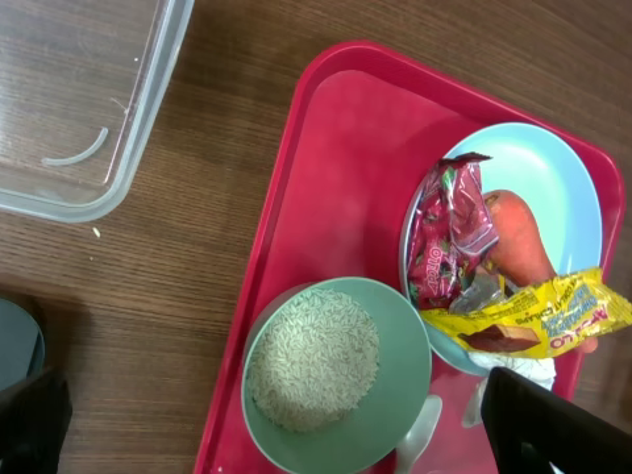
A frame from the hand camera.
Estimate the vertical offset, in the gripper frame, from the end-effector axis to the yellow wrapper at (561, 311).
Move the gripper 7.3 cm down.

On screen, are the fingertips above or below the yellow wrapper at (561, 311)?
In the frame, the fingertips are below the yellow wrapper at (561, 311).

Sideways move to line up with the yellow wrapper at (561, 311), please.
Approximately 16.3 cm to the right.

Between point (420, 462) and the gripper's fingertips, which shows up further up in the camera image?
In the camera image, the gripper's fingertips appear further up.

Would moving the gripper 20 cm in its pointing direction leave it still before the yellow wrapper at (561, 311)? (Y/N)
N

